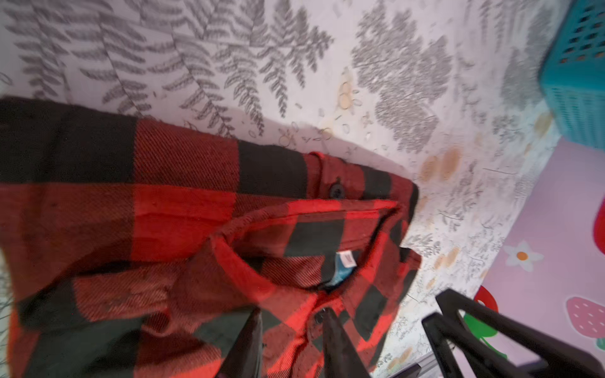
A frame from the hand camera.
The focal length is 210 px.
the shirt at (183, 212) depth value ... 0.10 m
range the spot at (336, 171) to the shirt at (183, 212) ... 0.09 m
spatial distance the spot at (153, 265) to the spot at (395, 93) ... 0.20 m
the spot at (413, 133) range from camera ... 0.20 m
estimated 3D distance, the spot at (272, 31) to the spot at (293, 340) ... 0.18 m
